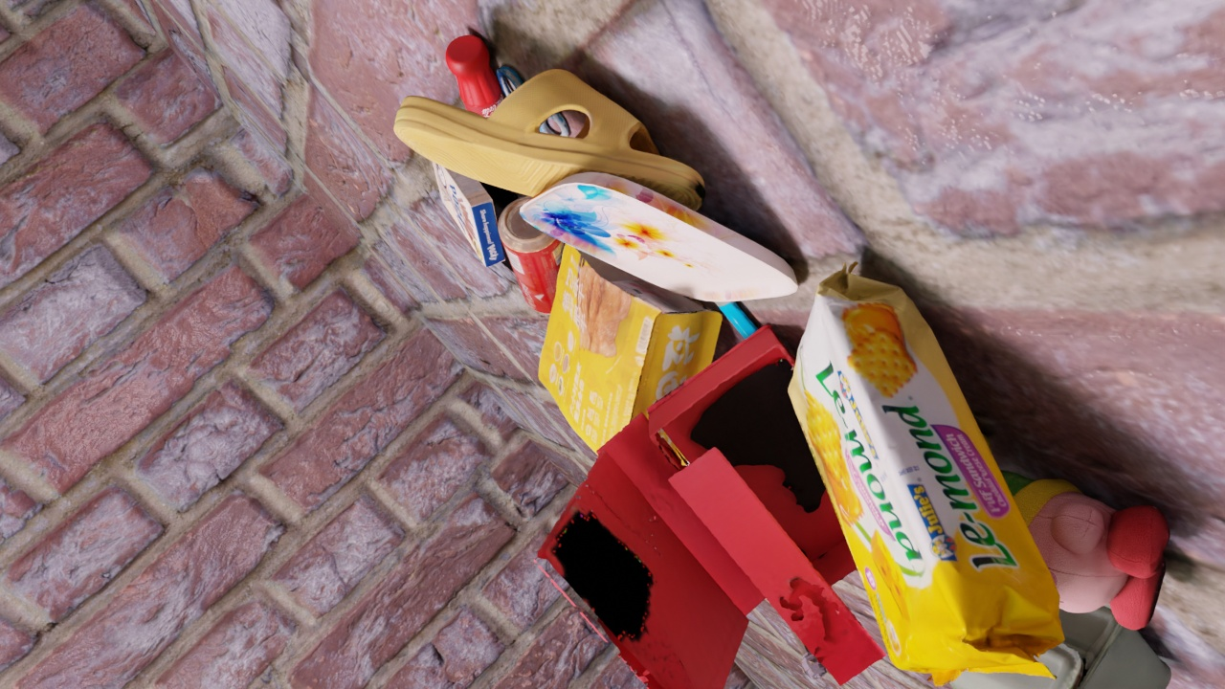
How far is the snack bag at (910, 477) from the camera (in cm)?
54.2
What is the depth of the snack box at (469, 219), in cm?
96.5
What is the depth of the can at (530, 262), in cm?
96.8
